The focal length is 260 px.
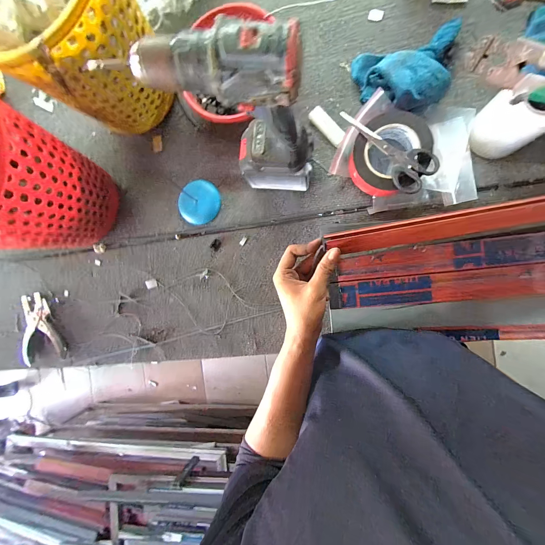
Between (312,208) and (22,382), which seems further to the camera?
(22,382)

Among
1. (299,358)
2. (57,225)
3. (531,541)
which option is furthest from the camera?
(57,225)

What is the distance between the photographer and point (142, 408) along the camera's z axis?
145.8cm

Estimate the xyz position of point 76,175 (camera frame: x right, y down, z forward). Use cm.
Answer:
(-32.4, -15.9, 43.1)

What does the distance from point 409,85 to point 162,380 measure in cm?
170.8

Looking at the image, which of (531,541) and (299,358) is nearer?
(531,541)

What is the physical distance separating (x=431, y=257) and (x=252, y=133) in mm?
354

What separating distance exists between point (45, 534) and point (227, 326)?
1.273 meters

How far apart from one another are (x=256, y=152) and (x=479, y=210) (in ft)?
1.033

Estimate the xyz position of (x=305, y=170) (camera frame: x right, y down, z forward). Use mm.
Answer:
(51, -159, 411)

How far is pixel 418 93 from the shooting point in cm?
41.6

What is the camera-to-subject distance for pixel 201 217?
516 millimetres

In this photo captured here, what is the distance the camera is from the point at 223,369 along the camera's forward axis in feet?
5.330

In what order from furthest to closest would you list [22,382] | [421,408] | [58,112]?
[22,382]
[58,112]
[421,408]

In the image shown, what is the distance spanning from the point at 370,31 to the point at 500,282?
496 mm

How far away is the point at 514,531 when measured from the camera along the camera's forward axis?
0.150 m

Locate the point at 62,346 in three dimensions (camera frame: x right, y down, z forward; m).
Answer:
(-0.441, 0.157, 0.549)

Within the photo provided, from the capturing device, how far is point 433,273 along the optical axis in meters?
0.449

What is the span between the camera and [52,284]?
0.557 meters

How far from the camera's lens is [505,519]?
0.156 m

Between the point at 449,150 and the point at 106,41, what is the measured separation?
538 mm

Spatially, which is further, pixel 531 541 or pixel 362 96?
pixel 362 96

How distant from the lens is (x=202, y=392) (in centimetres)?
157.7
